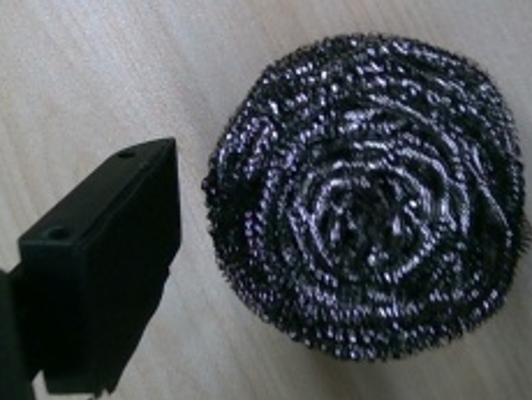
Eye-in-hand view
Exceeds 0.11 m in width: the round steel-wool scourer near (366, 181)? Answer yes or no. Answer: No
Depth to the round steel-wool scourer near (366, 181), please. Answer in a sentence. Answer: The estimated depth of the round steel-wool scourer near (366, 181) from the camera is 82 mm.
